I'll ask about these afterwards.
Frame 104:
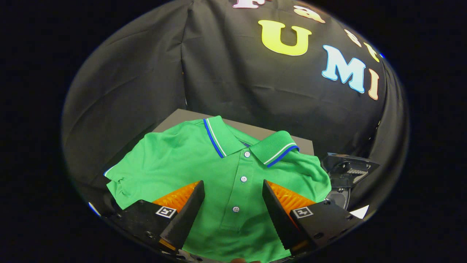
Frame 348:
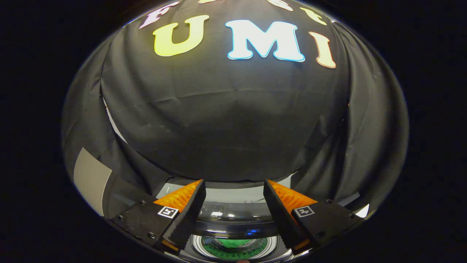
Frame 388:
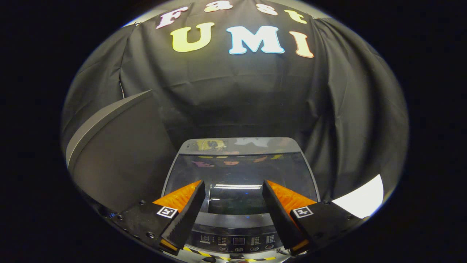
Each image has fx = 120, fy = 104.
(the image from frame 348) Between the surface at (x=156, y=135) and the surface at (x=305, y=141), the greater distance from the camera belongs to the surface at (x=305, y=141).
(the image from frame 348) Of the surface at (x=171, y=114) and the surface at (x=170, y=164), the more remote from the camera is the surface at (x=170, y=164).
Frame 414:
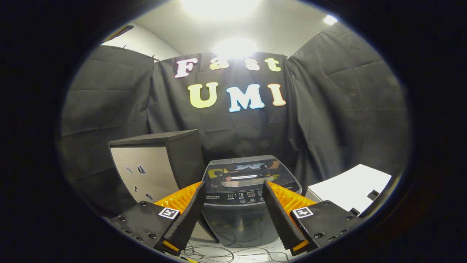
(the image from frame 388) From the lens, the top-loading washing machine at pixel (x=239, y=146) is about 36 centimeters away.
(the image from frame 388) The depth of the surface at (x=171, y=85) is 66 centimeters.
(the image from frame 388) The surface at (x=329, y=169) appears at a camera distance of 68 centimeters.
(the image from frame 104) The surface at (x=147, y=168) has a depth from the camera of 16 centimeters.
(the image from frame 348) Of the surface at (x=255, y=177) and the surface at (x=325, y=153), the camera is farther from the surface at (x=255, y=177).
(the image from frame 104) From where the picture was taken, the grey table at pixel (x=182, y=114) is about 31 centimeters away.
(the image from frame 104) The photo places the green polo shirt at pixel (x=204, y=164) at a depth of 18 centimeters.
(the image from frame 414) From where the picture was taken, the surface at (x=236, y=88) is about 116 centimeters away.
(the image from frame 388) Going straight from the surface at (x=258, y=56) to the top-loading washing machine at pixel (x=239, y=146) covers 66 centimeters.
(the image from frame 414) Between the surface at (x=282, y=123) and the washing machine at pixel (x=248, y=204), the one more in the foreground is the washing machine at pixel (x=248, y=204).
